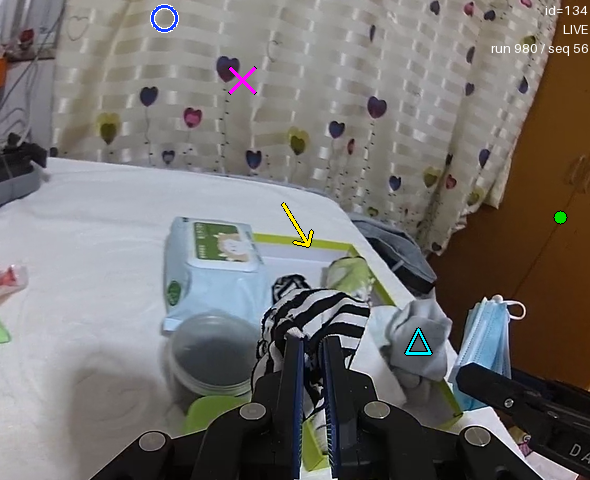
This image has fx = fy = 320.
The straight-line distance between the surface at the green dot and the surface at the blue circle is 113.7 cm.
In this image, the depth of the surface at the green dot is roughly 72.0 cm.
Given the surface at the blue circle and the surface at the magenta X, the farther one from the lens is the surface at the magenta X.
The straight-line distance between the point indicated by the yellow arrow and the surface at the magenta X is 46.7 cm.
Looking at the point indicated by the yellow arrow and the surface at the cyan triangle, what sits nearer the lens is the surface at the cyan triangle.
